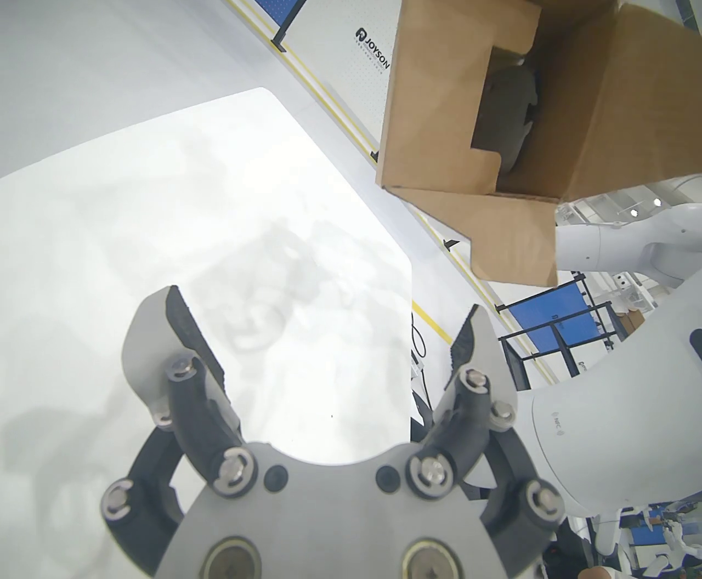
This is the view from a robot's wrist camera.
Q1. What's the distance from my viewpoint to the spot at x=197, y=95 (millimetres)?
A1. about 1343 millimetres

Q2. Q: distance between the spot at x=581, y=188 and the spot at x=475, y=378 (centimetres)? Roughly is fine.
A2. about 9 centimetres

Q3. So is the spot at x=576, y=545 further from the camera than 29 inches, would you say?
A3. yes

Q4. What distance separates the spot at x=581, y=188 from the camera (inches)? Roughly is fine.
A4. about 4 inches

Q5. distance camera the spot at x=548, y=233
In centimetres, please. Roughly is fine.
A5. about 11 centimetres

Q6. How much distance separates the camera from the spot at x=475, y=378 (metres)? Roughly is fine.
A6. about 0.08 metres

